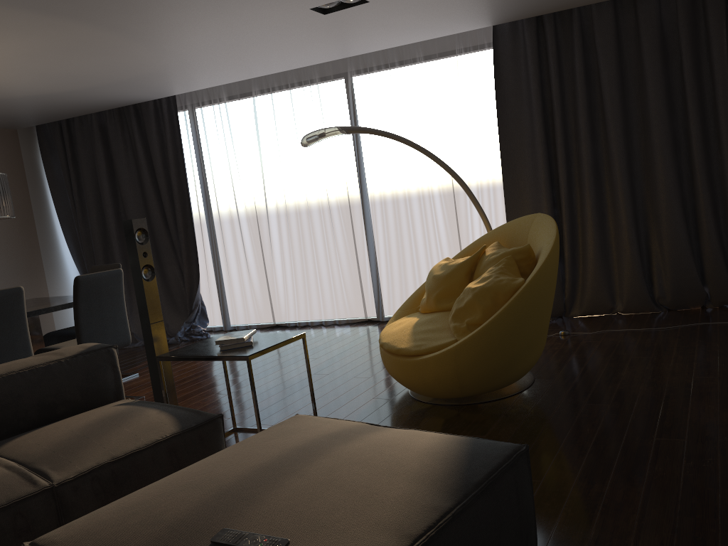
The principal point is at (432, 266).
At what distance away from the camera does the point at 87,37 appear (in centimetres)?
410

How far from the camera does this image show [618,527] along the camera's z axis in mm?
2125

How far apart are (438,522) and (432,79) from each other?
4.85m

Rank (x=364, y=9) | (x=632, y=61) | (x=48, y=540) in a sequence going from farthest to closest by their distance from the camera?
(x=632, y=61)
(x=364, y=9)
(x=48, y=540)

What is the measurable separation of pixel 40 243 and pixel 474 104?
5.19 metres

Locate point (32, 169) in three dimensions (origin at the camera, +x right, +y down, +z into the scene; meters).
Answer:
(-4.54, -1.10, 7.10)

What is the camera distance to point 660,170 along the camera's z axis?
493 centimetres

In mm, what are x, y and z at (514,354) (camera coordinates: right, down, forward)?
(425, 457, 3259)

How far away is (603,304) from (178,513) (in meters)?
4.25

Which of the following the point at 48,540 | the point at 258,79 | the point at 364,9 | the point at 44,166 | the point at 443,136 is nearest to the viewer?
the point at 48,540

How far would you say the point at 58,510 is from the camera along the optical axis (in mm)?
2111

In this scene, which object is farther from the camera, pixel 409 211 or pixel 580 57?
pixel 409 211

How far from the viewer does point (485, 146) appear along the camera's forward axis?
5.78 metres

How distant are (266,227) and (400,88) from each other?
2.06 m

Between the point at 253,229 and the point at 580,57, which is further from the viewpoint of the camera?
the point at 253,229

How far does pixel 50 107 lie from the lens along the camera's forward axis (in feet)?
19.9

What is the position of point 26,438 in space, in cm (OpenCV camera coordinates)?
(-161, 68, 249)

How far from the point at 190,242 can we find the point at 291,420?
16.1ft

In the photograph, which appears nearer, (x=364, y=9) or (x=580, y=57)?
(x=364, y=9)

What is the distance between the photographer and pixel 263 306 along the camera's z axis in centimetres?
676

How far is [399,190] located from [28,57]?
3.11 metres

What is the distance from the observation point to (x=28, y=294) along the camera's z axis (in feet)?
22.8

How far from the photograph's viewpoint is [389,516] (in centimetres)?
157
